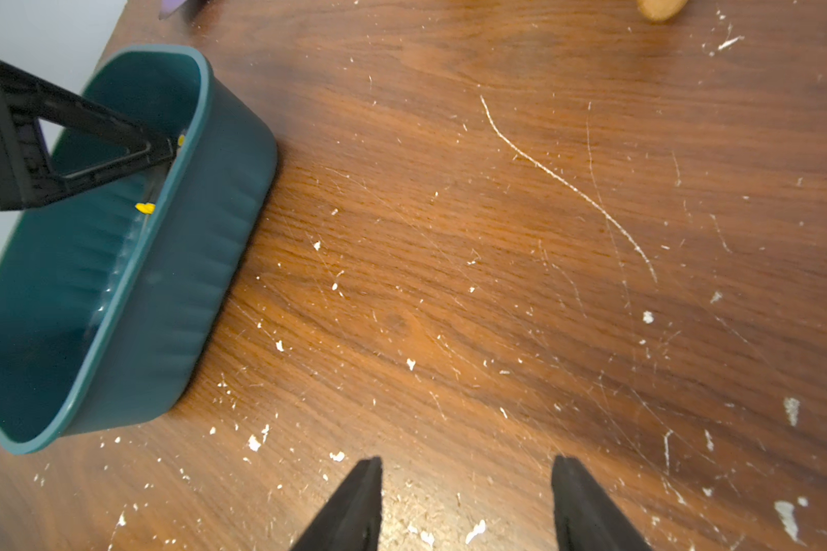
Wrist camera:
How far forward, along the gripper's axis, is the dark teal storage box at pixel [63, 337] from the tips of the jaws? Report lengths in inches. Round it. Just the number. 7
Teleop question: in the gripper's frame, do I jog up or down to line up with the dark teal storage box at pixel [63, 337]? down
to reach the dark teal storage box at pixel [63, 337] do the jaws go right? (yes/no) no
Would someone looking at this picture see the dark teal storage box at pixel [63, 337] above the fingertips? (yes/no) yes
